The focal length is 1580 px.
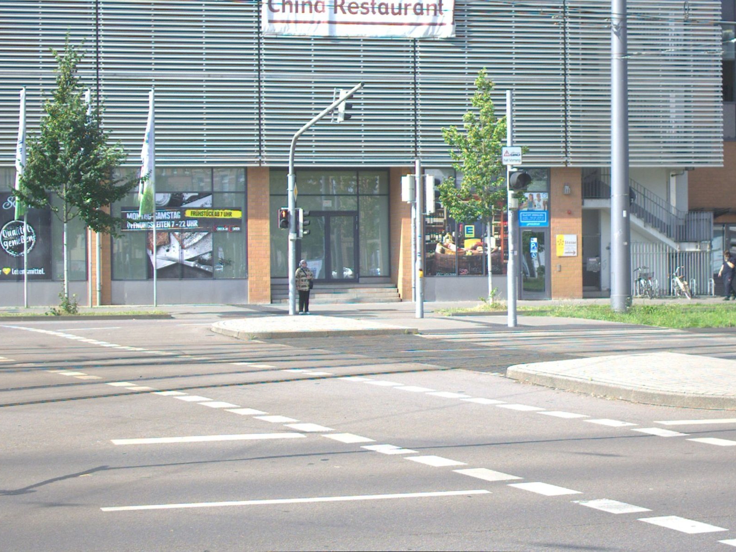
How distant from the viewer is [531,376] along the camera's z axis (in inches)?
688

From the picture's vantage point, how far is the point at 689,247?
56878 millimetres

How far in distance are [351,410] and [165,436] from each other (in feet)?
7.77

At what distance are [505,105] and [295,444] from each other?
115ft

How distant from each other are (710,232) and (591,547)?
52.0 m

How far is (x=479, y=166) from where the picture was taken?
1821 inches

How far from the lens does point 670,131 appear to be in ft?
182

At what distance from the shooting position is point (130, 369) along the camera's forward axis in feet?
63.3

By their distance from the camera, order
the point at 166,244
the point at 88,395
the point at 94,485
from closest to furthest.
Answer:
the point at 94,485
the point at 88,395
the point at 166,244

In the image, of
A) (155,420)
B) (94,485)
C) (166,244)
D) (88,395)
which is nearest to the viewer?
(94,485)

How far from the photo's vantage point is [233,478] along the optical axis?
33.2 feet

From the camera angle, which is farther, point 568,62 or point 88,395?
point 568,62

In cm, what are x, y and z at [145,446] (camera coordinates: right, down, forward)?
(-163, 124, 1158)

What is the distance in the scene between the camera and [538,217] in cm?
5537

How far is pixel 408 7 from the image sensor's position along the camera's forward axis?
177 ft

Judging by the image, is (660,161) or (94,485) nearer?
(94,485)

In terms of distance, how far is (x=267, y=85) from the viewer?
53110 mm

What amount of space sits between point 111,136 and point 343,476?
35.4m

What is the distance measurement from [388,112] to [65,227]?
11542 millimetres

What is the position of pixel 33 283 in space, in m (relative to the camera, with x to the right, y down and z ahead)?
(-11.12, 0.23, 52.48)

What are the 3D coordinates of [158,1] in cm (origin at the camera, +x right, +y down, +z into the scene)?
(-702, -912, 5272)

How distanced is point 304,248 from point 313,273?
2.77 ft

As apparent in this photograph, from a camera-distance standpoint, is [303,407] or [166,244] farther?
[166,244]
